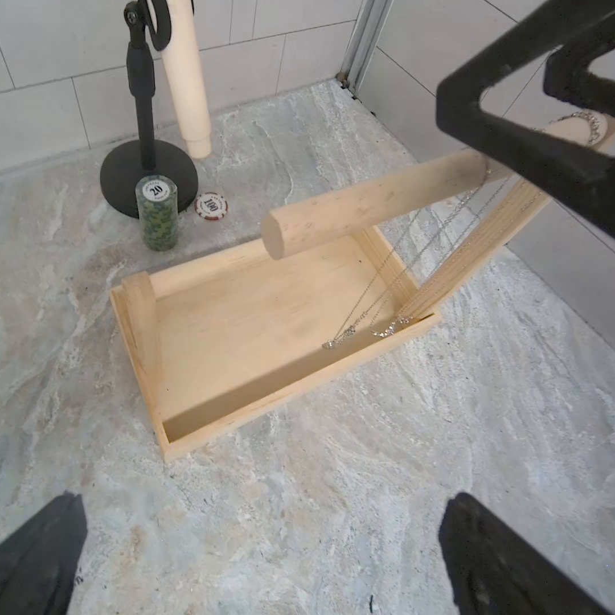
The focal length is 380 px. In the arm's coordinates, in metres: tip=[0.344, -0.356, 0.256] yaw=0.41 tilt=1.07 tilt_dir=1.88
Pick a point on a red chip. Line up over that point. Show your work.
Red chip: pixel (209, 205)
Going straight down, the gripper lands at: (208, 546)
Error right in the image ≈ -0.023 m
Error up in the image ≈ 0.318 m
Image right, in the arm's axes = (cos(yaw), sin(yaw)) = (cos(0.41), sin(0.41)) = (0.917, 0.399)
Image up, in the arm's axes = (-sin(yaw), cos(yaw)) = (-0.399, 0.917)
Move = error right × image right + error up × image up = -0.023 × (0.917, 0.399) + 0.318 × (-0.399, 0.917) = (-0.148, 0.282) m
New position = tip + move = (0.344, -0.356) + (-0.148, 0.282) = (0.196, -0.074) m
Length of the move = √((-0.148)² + 0.282²) = 0.318 m
Lined up to begin with (within 0.02 m)? 0.318 ≥ 0.02, so no
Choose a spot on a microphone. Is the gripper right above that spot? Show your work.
Microphone: pixel (182, 61)
Going straight down, the gripper lands at: (208, 546)
Error right in the image ≈ -0.054 m
Error up in the image ≈ 0.308 m
Image right, in the arm's axes = (cos(yaw), sin(yaw)) = (cos(0.41), sin(0.41)) = (0.917, 0.399)
Image up, in the arm's axes = (-sin(yaw), cos(yaw)) = (-0.399, 0.917)
Move = error right × image right + error up × image up = -0.054 × (0.917, 0.399) + 0.308 × (-0.399, 0.917) = (-0.172, 0.261) m
New position = tip + move = (0.344, -0.356) + (-0.172, 0.261) = (0.172, -0.095) m
Length of the move = √((-0.172)² + 0.261²) = 0.313 m
Lined up (within 0.02 m)? 0.313 ≥ 0.02, so no
